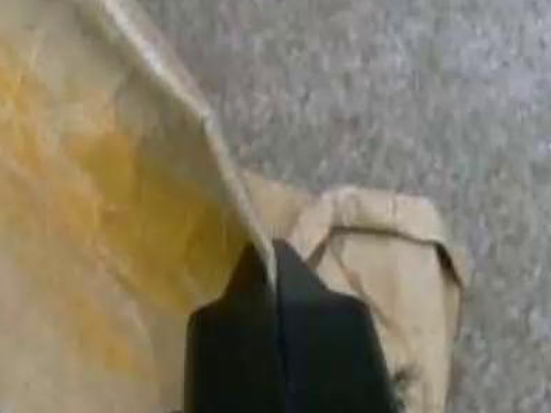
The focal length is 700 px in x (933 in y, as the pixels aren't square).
Which of these is closer to the viewer: the surface at (73,54) or the surface at (524,170)? Use a full sentence.
=> Of the surface at (73,54) and the surface at (524,170), the one in front from the camera's view is the surface at (73,54).
Which of these is closer to the viewer: the surface at (401,44) or the surface at (167,200)? Use a full sentence.
=> Of the surface at (401,44) and the surface at (167,200), the one in front from the camera's view is the surface at (167,200).
Which of these is closer to the viewer: the surface at (144,399) or the surface at (249,52)? Use a full sentence.
=> Of the surface at (144,399) and the surface at (249,52), the one in front from the camera's view is the surface at (144,399).
How far does the surface at (239,62) lie from the point of view of this shot? [meters] Use a full sentence.
=> From the viewpoint of this photo, the surface at (239,62) is 0.177 m away.
